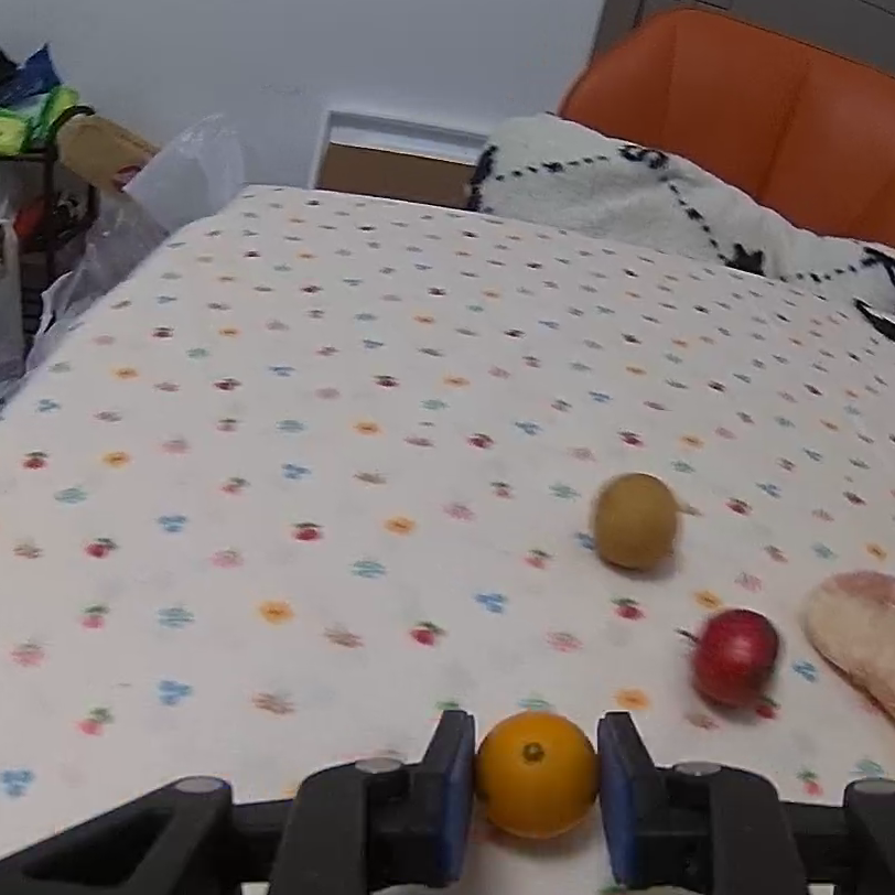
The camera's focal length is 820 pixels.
The small red fruit at [735, 655] measures 2.0cm across.
In this image, the depth of the small round fruit at [534, 764] is roughly 14.0cm.
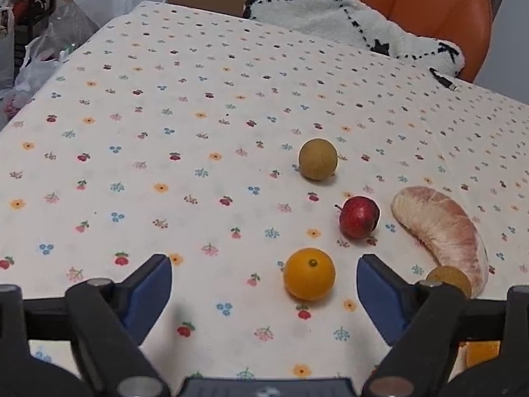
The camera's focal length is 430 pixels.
The red fruit at [358, 219] measures 2.2cm across.
In this image, the depth of the orange at [310, 269] is roughly 18.9cm.
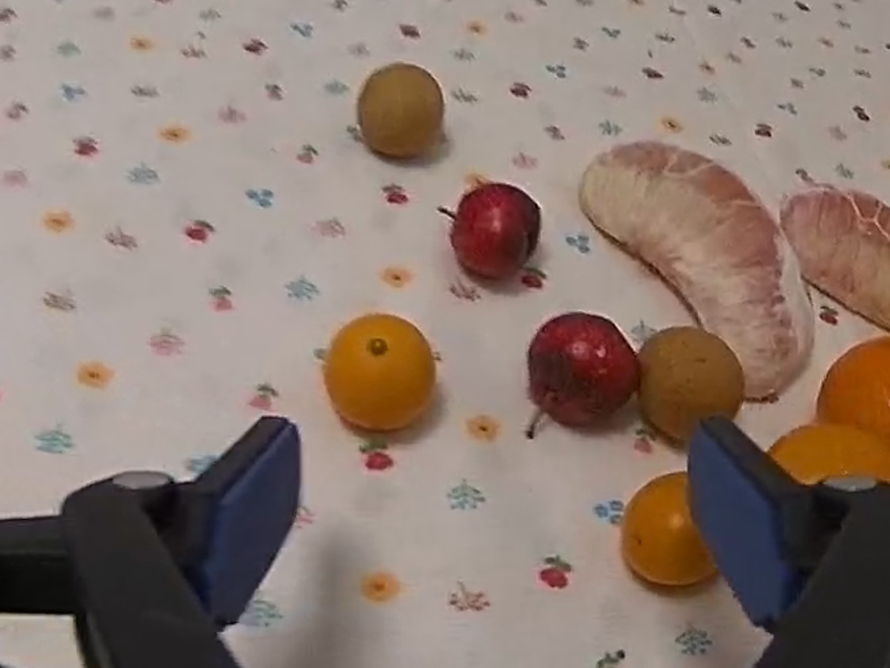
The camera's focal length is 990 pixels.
The small orange at [380, 368] measures 2.3cm across.
In this image, the depth of the small orange at [380, 368] is roughly 20.0cm.
